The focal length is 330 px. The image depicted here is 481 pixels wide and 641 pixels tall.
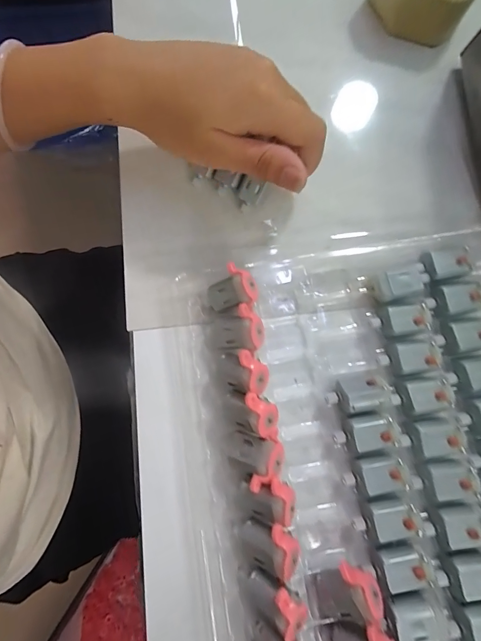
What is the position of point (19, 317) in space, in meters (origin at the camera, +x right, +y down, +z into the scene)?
(-0.231, -0.006, 0.327)

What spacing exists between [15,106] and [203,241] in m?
0.14

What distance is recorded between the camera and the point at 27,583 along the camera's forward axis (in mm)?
376

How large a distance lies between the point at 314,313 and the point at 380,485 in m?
0.10

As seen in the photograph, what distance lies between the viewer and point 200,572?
205mm

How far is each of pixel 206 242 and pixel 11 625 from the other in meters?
1.08

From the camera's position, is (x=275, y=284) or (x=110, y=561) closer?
(x=275, y=284)

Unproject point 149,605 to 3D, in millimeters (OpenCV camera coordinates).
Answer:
(-53, 158, 202)

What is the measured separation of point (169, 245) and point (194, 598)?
0.688 ft

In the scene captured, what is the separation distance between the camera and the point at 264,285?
22.2 centimetres

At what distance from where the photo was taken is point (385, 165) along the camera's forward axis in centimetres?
23.8

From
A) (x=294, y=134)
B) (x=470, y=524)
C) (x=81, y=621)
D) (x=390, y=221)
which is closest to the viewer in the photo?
(x=294, y=134)

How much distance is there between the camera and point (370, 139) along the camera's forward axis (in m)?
0.24

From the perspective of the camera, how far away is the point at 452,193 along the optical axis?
0.787 feet

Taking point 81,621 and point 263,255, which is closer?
point 263,255

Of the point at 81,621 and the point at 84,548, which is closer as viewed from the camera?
the point at 84,548

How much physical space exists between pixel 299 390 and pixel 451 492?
0.09 meters

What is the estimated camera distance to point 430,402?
0.21m

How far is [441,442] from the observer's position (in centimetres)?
20.5

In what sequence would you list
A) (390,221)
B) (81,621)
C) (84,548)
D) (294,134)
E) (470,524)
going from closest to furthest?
(294,134), (470,524), (390,221), (84,548), (81,621)

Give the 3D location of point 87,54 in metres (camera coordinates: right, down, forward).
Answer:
(-0.086, -0.150, 0.164)

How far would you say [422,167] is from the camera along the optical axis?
0.794 feet
